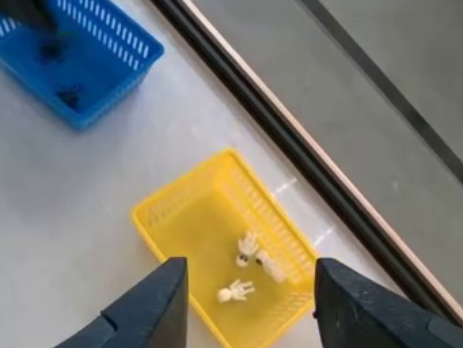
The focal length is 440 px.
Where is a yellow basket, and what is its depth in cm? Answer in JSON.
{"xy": [182, 224], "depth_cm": 41.5}
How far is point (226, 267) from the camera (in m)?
0.412
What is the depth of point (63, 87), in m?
0.432
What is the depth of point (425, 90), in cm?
177.4
